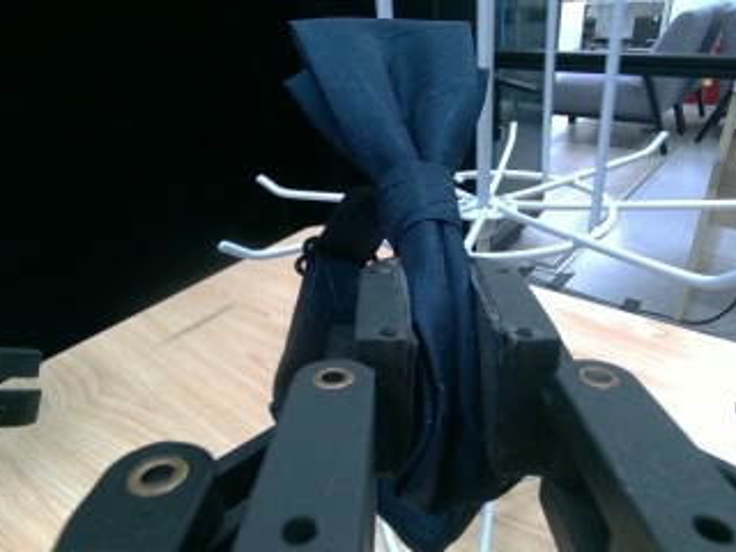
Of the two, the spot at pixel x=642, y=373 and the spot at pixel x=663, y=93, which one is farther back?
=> the spot at pixel x=663, y=93
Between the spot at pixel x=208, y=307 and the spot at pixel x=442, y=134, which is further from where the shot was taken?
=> the spot at pixel x=208, y=307
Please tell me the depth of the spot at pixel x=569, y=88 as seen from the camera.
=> 278.3 cm
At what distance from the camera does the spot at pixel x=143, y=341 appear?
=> 49.8 cm
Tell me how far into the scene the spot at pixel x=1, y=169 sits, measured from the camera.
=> 75.7 cm
